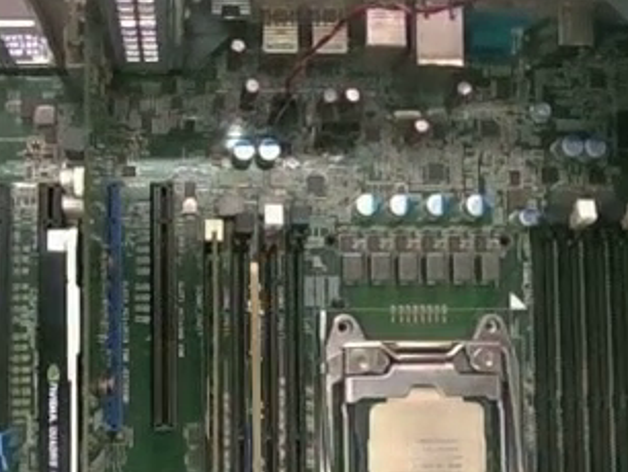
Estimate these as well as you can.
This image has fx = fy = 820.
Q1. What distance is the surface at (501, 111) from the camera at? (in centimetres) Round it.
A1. approx. 33 centimetres

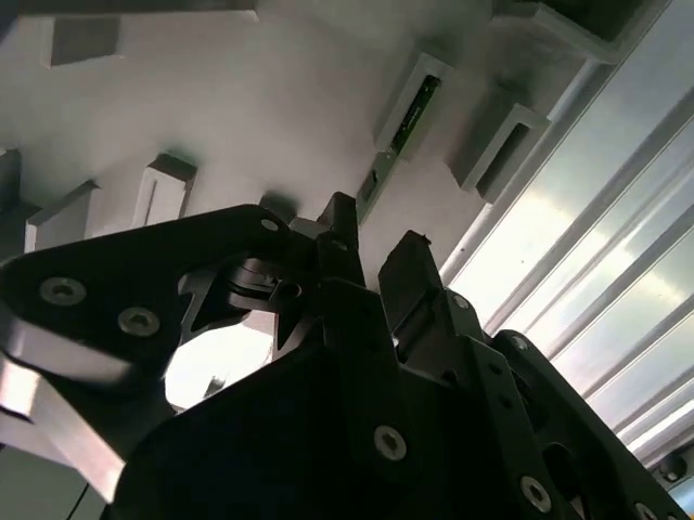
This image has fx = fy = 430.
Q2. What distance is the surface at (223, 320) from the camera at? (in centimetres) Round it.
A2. approx. 10 centimetres

